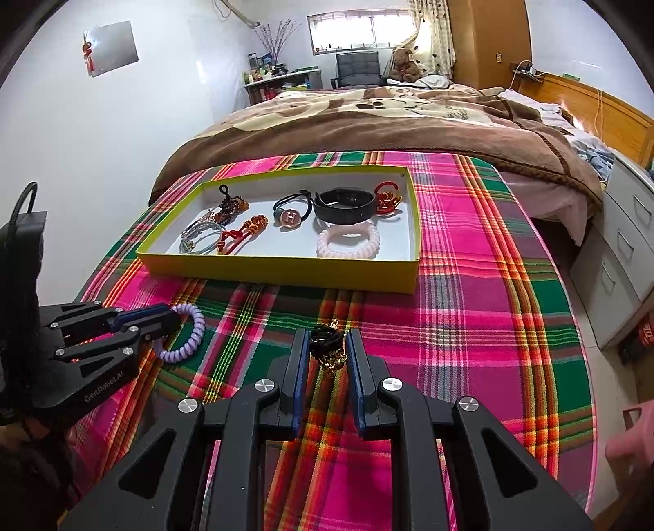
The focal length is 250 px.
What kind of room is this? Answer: It is a bedroom.
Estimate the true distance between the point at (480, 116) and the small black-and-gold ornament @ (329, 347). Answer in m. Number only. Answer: 1.17
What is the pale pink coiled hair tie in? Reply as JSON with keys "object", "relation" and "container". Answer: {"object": "pale pink coiled hair tie", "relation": "in", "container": "shallow yellow-green box"}
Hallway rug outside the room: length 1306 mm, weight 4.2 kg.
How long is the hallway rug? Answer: The hallway rug is 1306 mm long.
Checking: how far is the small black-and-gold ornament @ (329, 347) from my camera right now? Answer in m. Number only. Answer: 0.12
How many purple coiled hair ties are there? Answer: There is one purple coiled hair tie.
